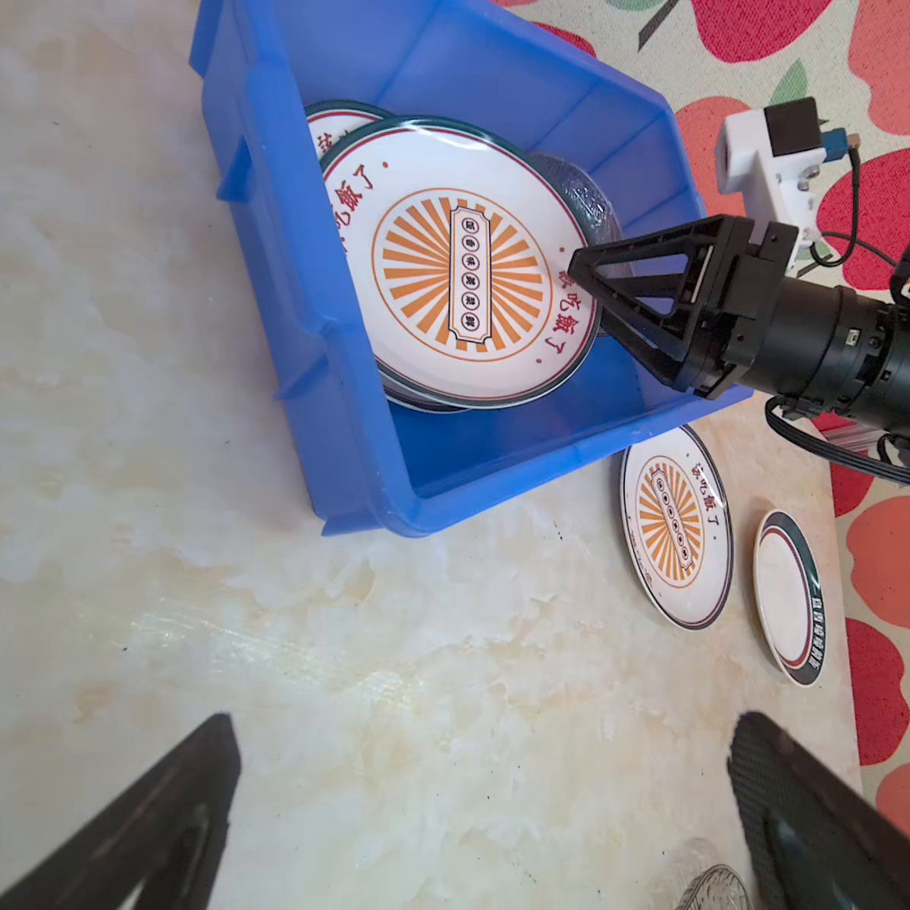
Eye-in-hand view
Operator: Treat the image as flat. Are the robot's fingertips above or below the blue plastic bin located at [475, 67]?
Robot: Below.
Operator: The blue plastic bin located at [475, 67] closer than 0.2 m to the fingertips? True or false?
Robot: False.
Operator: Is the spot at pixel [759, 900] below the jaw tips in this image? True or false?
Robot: True.
